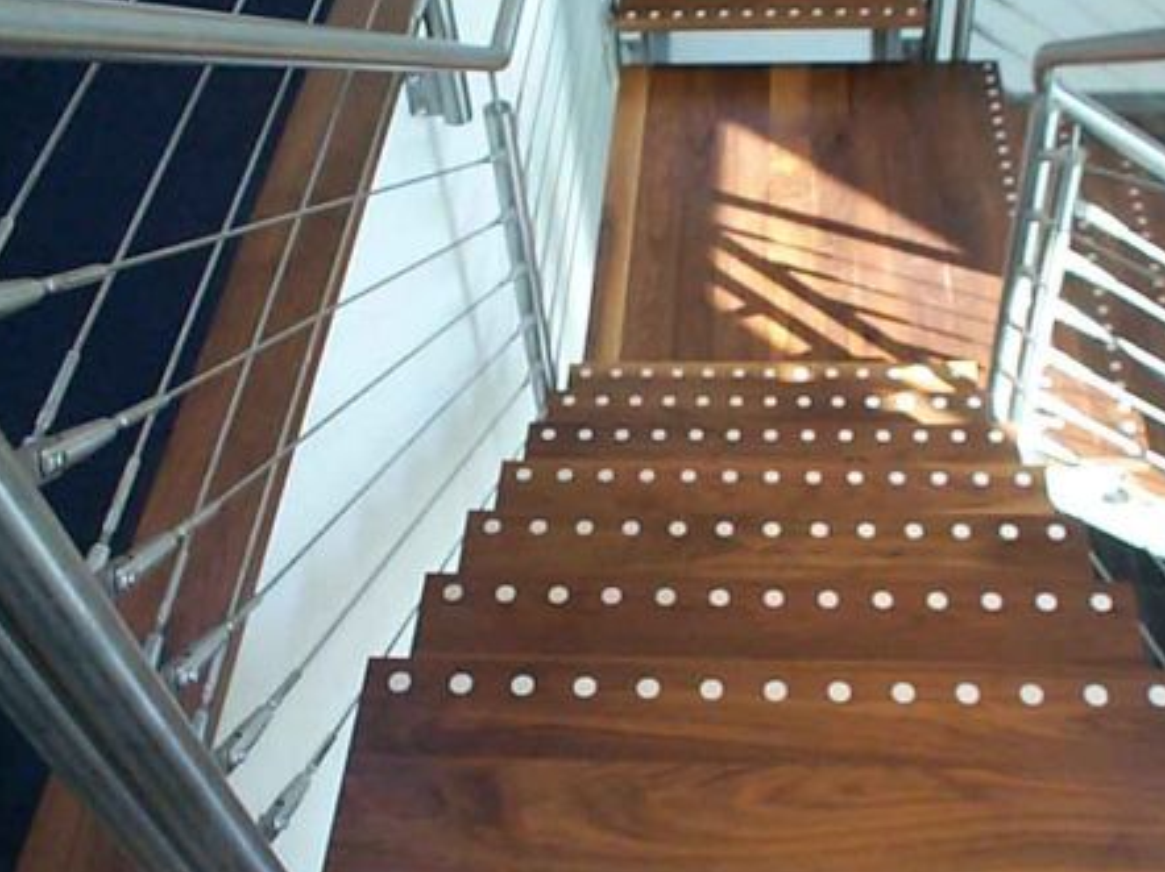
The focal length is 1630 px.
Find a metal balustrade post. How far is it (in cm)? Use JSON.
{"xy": [1023, 256], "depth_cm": 364.9}
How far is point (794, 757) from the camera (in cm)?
240.1
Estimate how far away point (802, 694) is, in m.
2.493
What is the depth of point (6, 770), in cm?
231.7
